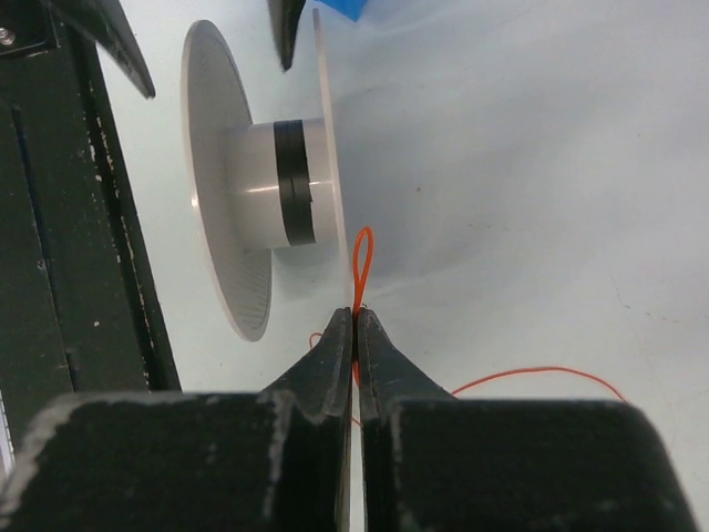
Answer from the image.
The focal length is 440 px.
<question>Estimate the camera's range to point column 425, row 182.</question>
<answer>About 39.5cm.</answer>
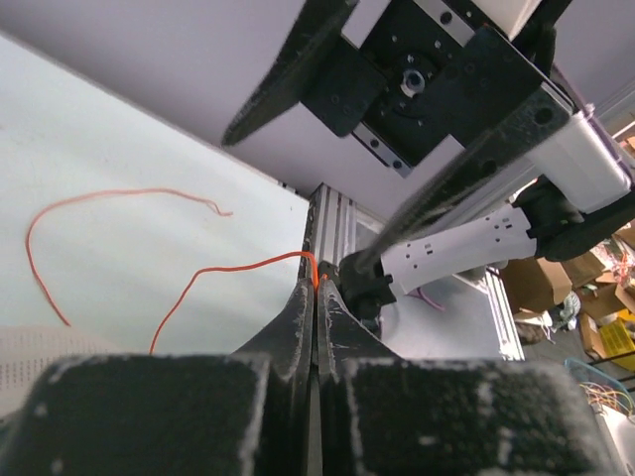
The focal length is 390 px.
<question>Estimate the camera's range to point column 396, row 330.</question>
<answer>About 71.8cm.</answer>
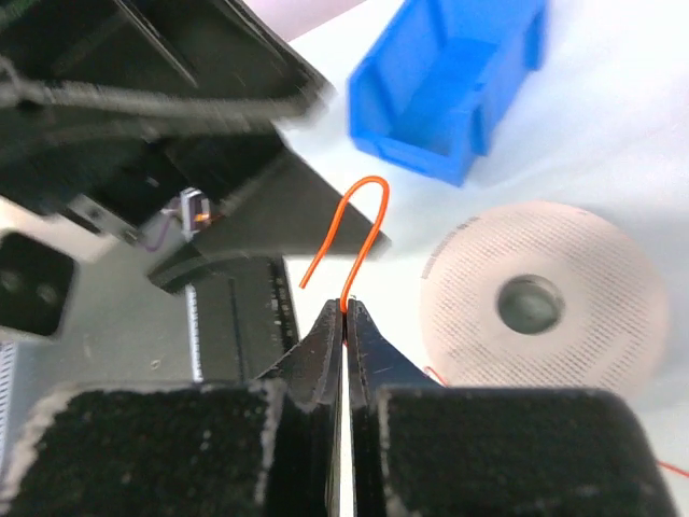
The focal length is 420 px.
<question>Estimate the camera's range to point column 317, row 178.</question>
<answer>About 21.1cm.</answer>
